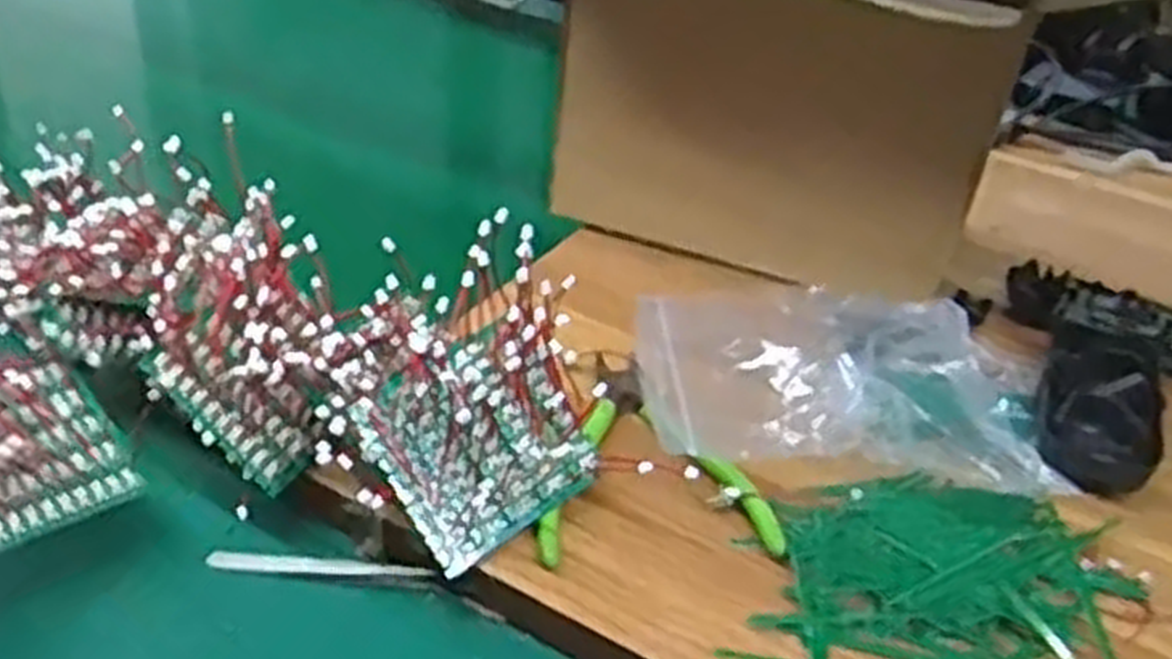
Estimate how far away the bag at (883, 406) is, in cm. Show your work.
Opposite edges: (633, 350), (1026, 392)
Actual span ≈ 18.6 cm
Span in pixels = sqrt((1026 - 633)^2 + (392 - 350)^2) = 395 px
Focal length ≈ 1190 px
Distance = focal length * actual span / span in pixels = 1190 * 18.6 / 395 = 56.0 cm
